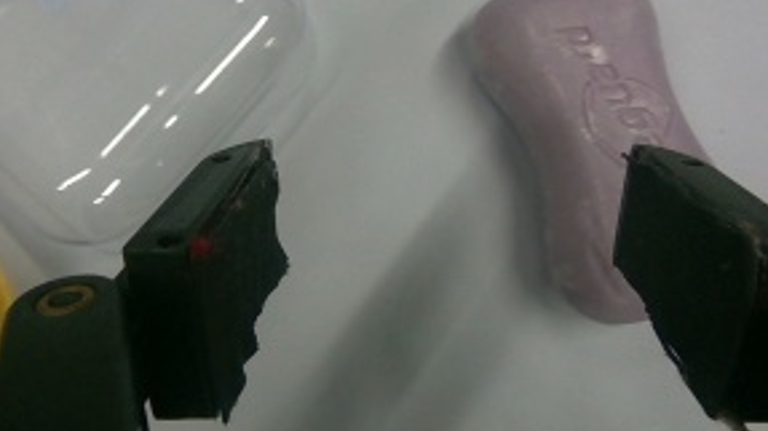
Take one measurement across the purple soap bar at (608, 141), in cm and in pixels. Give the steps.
Real span ~ 3.7 cm
Edge pixels: (537, 167), (680, 116)
Span in the image = sqrt((680 - 537)**2 + (167 - 116)**2) = 152 px
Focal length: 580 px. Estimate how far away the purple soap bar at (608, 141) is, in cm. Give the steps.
Depth = focal length * real span / span in the image = 580 * 3.7 / 152 = 14.1 cm
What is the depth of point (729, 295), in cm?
7.3
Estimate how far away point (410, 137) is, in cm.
17.2
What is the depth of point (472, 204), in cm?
16.7
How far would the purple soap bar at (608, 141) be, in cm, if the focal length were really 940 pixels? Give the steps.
Depth = focal length * real span / span in the image = 940 * 3.7 / 152 = 22.9 cm
